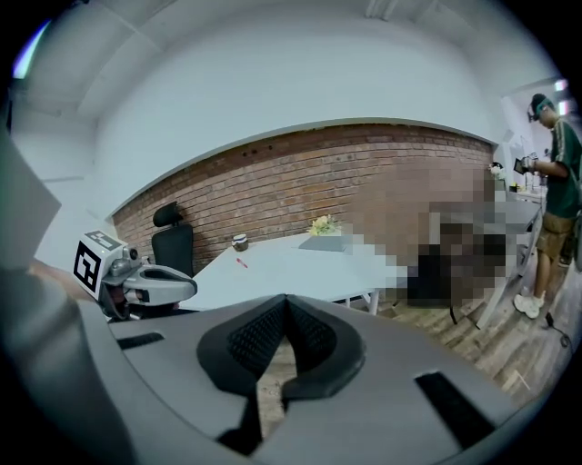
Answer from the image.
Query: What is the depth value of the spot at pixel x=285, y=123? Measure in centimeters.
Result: approx. 71.9cm
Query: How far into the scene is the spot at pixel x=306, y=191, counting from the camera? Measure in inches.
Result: approx. 37.0in
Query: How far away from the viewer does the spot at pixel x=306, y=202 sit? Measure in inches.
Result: approx. 37.8in
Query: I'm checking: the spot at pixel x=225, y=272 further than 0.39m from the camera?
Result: yes
